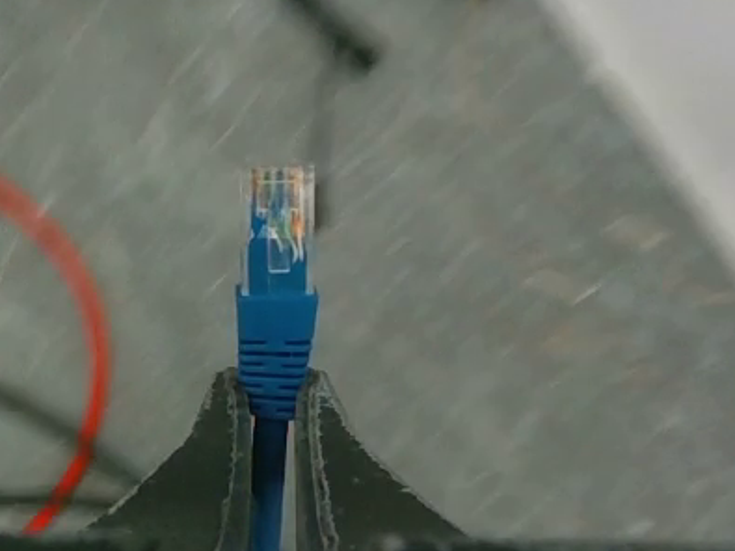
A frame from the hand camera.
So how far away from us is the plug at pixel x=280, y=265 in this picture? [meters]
Roughly 0.129 meters from the viewpoint.
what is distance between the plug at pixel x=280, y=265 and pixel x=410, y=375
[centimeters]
Around 26.7 centimeters, point to point.
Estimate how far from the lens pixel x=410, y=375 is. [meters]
It's about 0.389 meters away.
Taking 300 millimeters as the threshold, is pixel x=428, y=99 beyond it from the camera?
Yes.
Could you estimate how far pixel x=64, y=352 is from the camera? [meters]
Around 0.329 meters.
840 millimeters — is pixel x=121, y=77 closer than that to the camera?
Yes.
